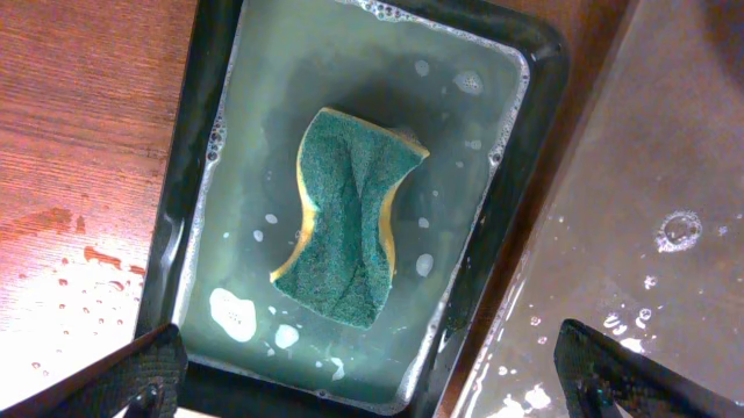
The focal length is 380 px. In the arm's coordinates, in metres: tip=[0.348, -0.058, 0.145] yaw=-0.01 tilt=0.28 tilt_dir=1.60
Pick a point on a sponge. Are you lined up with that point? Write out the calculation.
Sponge: pixel (350, 215)
Spot straight below the gripper: (373, 231)
Gap right in the picture ≈ -0.013 m
Gap up in the picture ≈ 0.009 m
Picture right, in the arm's axes = (cos(yaw), sin(yaw)) = (cos(-0.01), sin(-0.01)) = (1.000, -0.010)
Picture up, in the arm's axes = (-sin(yaw), cos(yaw)) = (0.010, 1.000)
Move = gap right × picture right + gap up × picture up = -0.013 × (1.000, -0.010) + 0.009 × (0.010, 1.000) = (-0.013, 0.009) m
New position = tip + move = (0.348, -0.058) + (-0.013, 0.009) = (0.335, -0.049) m
Distance to move = √((-0.013)² + 0.009²) = 0.016 m
Lined up (within 0.02 m)? 0.016 < 0.02, so yes
